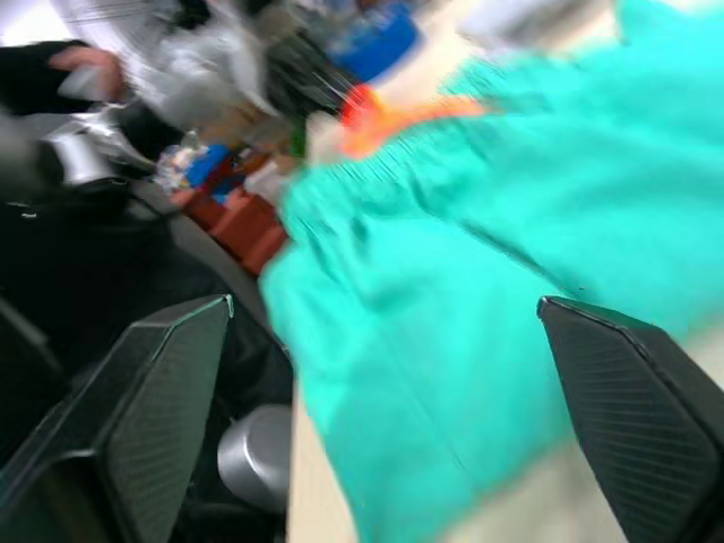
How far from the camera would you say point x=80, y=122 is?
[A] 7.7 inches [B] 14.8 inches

B

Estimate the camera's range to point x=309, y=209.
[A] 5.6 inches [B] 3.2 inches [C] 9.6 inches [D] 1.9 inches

C

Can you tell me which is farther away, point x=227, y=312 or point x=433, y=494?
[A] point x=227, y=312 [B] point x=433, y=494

B

